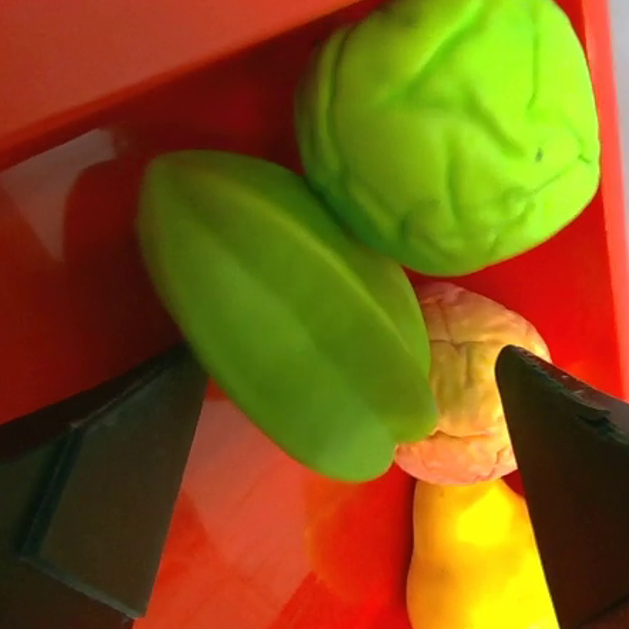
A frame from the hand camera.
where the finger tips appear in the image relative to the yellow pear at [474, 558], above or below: above
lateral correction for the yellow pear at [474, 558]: right
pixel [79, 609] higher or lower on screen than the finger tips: lower
